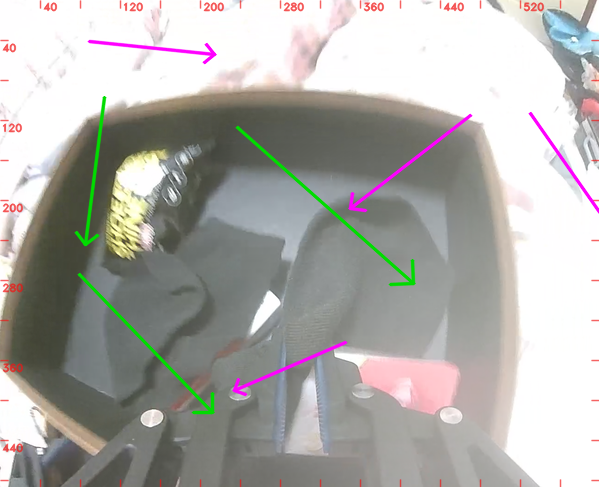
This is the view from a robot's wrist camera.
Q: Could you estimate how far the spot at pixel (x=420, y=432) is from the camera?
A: approximately 58 mm
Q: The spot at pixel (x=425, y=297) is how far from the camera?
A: approximately 144 mm
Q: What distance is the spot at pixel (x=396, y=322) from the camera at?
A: approximately 139 mm
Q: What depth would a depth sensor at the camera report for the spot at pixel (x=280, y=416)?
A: approximately 67 mm
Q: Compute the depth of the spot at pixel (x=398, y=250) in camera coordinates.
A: approximately 151 mm
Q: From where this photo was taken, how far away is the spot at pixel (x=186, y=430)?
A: approximately 60 mm
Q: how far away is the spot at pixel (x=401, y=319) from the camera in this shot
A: approximately 140 mm
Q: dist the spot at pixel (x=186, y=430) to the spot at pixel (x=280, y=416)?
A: approximately 26 mm
